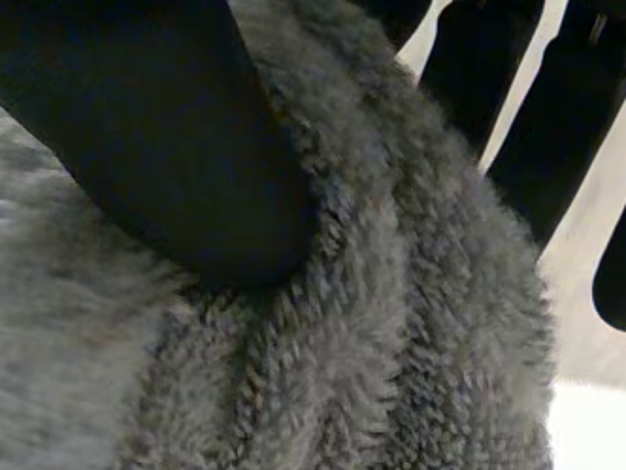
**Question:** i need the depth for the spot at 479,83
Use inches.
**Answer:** 5.8 in

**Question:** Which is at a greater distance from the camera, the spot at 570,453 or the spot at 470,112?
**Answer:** the spot at 570,453

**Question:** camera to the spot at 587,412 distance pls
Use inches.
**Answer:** 20.4 in

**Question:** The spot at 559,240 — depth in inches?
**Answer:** 23.3 in

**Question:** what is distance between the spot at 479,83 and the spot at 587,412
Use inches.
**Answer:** 17.2 in

